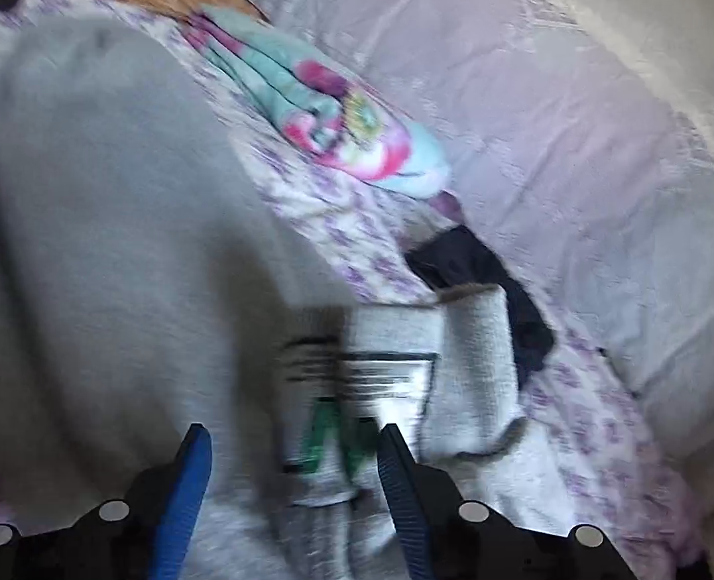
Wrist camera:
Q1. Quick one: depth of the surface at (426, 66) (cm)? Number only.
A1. 82.4

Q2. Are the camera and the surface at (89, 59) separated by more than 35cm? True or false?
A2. False

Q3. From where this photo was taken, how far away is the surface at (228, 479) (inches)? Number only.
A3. 4.7

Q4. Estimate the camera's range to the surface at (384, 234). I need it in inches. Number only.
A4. 21.7

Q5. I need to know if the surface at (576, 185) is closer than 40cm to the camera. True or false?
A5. False

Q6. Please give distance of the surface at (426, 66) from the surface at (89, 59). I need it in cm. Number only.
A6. 82.5

